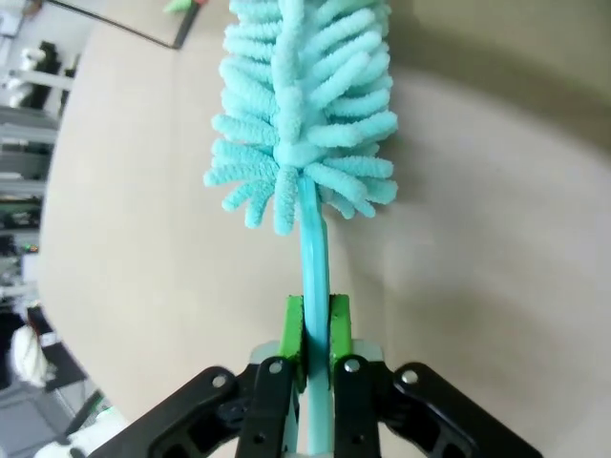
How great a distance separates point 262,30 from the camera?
114 millimetres

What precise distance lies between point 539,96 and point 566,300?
106 millimetres

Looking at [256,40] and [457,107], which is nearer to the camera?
[256,40]

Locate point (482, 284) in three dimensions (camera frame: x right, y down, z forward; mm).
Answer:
(92, 25, 162)

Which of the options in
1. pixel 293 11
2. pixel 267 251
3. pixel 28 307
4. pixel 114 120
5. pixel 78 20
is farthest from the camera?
pixel 78 20

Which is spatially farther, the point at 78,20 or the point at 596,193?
the point at 78,20

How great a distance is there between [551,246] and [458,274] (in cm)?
5.2

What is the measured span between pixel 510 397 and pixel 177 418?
173 millimetres

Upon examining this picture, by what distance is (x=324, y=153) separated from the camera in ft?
0.387

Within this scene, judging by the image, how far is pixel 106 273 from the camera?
0.308 meters

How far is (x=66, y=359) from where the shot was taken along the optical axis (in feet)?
4.720

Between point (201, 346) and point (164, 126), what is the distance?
18.0 centimetres

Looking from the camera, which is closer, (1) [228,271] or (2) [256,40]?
(2) [256,40]

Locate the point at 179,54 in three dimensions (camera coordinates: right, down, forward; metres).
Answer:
(-0.106, -0.152, 0.249)

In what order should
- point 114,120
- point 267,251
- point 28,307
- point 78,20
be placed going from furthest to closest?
point 78,20
point 28,307
point 114,120
point 267,251

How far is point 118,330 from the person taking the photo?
12.04 inches

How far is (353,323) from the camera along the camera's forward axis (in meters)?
0.195

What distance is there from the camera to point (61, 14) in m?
2.127

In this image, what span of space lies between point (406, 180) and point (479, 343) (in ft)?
0.319

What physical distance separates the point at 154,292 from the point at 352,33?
25.1 centimetres

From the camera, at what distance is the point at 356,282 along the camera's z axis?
19.3cm

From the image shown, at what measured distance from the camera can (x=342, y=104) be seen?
116 millimetres

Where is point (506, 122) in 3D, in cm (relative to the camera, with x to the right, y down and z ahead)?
(10.3, -5.8, 15.0)
